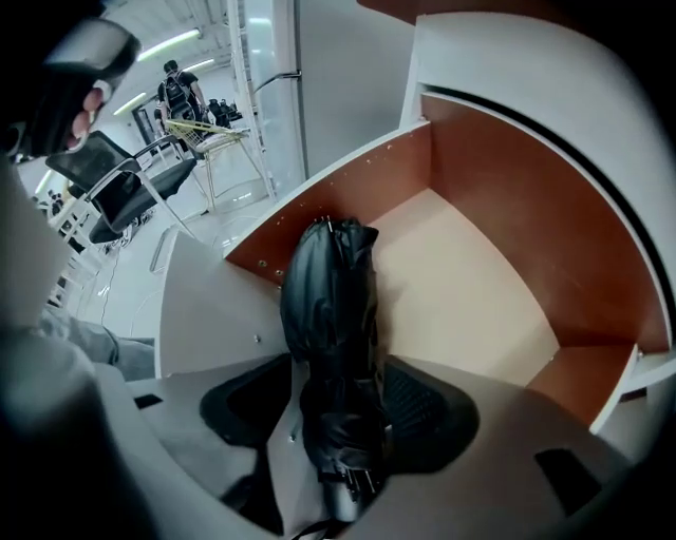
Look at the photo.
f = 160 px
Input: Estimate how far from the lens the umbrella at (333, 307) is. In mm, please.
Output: From where the picture was taken, the umbrella at (333, 307) is about 112mm away.
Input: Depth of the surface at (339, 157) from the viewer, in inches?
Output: The camera sees the surface at (339, 157) at a depth of 17.4in.
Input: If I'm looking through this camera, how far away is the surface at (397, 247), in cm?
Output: Relative to the camera, the surface at (397, 247) sits at a depth of 18.3cm.
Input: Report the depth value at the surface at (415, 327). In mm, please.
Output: The z-distance from the camera to the surface at (415, 327) is 148mm.
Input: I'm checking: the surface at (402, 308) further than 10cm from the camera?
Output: yep
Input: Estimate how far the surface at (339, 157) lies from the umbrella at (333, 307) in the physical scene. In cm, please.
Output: The straight-line distance between the umbrella at (333, 307) and the surface at (339, 157) is 51.8cm.
